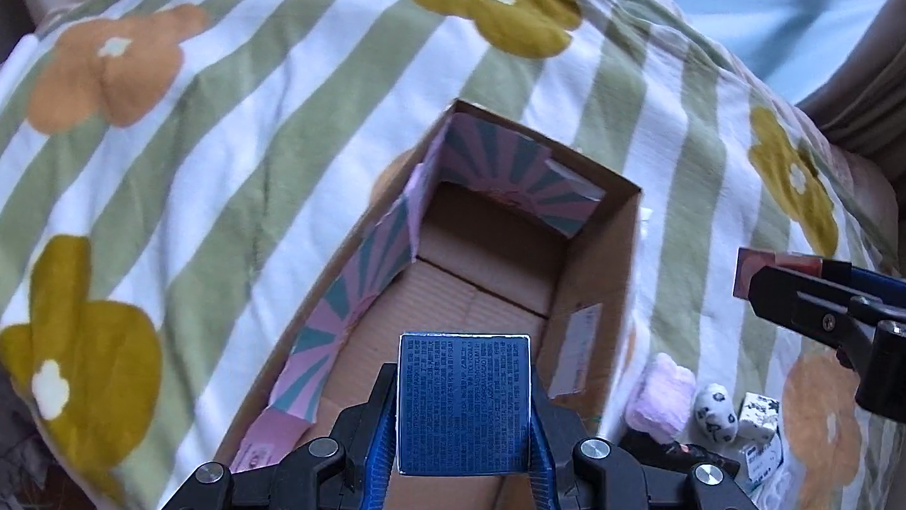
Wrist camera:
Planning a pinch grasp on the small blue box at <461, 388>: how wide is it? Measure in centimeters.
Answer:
3.5
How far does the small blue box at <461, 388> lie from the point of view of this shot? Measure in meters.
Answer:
0.099
